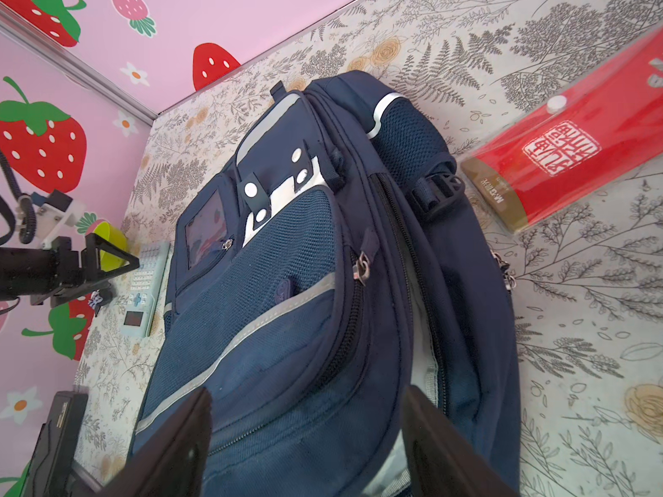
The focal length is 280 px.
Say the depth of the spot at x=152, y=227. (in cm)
56.0
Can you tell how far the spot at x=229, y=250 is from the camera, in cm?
31.2
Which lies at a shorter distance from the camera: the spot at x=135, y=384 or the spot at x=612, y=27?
spot at x=612, y=27
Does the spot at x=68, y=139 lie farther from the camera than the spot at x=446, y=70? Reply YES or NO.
YES.
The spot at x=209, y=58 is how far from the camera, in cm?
58.7
